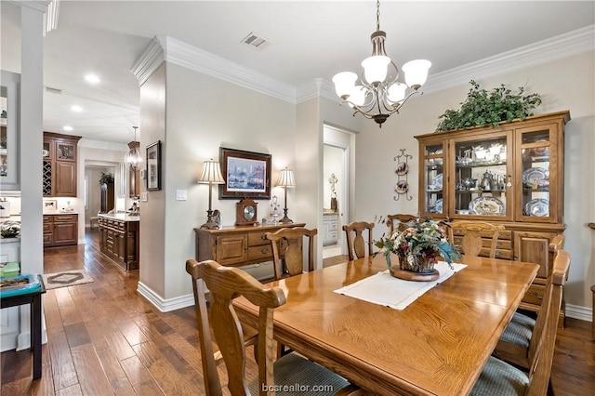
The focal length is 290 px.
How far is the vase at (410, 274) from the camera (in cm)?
168.9
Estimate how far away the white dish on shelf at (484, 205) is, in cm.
323.2
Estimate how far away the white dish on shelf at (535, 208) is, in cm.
287.7
